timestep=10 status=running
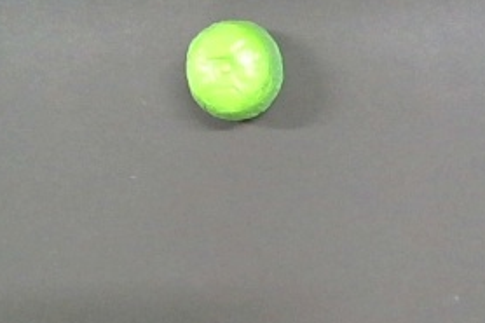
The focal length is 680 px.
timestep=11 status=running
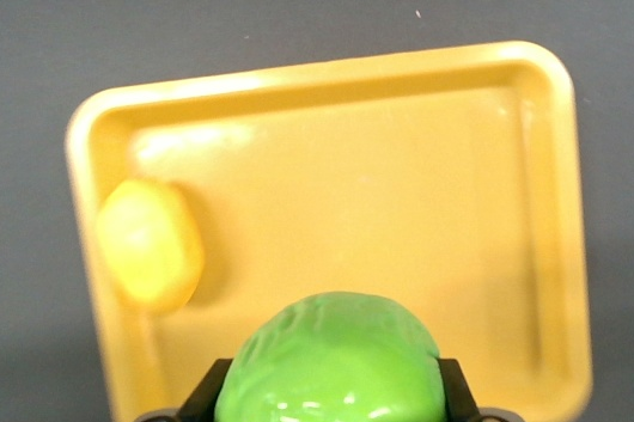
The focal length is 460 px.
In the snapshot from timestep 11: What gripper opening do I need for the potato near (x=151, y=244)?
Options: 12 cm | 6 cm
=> 6 cm
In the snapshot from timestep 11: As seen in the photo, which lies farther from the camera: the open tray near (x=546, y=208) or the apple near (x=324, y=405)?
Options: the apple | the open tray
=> the open tray
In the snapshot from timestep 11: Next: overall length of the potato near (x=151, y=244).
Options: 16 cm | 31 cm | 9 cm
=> 9 cm
